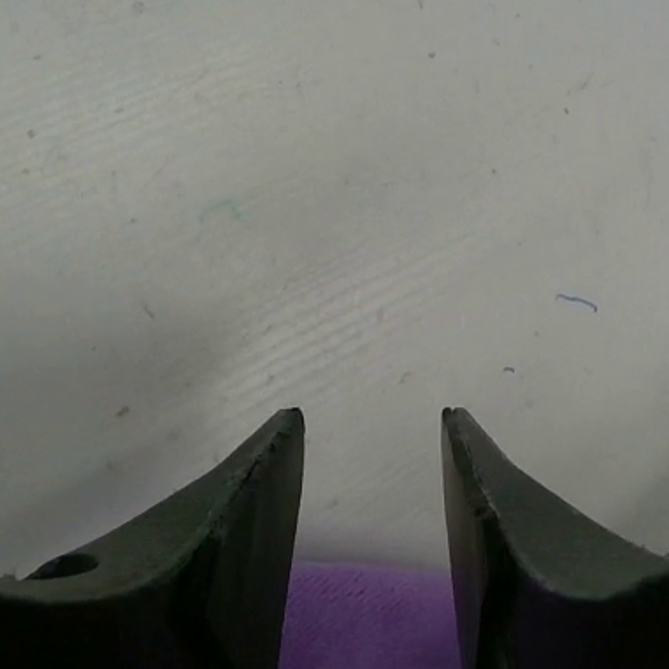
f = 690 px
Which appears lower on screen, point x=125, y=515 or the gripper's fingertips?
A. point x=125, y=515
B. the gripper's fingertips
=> A. point x=125, y=515
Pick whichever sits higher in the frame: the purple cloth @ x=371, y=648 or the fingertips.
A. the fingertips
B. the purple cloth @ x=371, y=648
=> A. the fingertips
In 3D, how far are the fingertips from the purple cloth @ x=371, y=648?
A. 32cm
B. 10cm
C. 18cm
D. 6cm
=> B. 10cm
